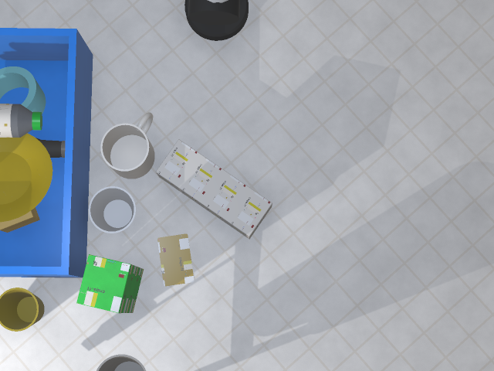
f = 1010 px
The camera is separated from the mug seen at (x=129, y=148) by 5.9 ft.
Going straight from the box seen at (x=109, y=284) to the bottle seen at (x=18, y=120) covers 1.0 ft.
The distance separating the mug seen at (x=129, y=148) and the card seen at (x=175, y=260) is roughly 0.7 ft.
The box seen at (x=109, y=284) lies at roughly 5.2 ft from the camera.
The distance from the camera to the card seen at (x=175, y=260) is 5.8 ft.
